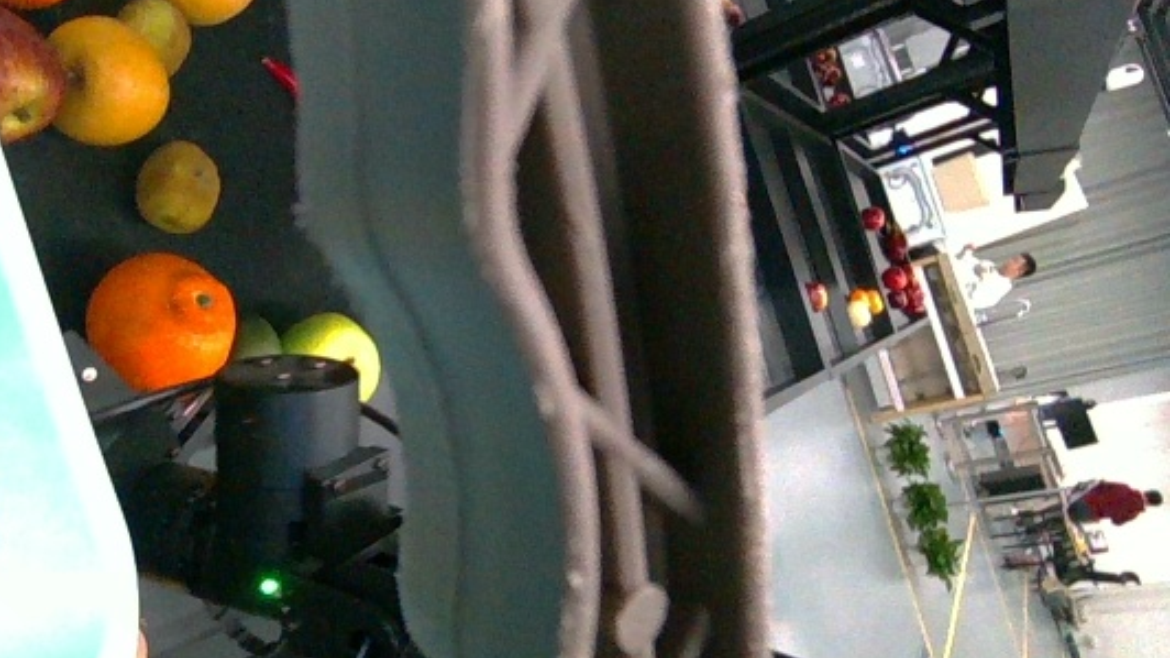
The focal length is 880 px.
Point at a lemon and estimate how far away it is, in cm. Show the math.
Pixel: (181, 183)
Opposite edges: (178, 141), (178, 232)
Size in the image = 232 − 141 = 91 px
Actual size ≈ 6.2 cm
Depth = focal length × actual size ÷ size in the image = 880 × 6.2 ÷ 91 = 60.0 cm
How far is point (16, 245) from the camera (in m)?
0.21
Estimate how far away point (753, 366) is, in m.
0.07
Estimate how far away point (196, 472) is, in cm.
35.3
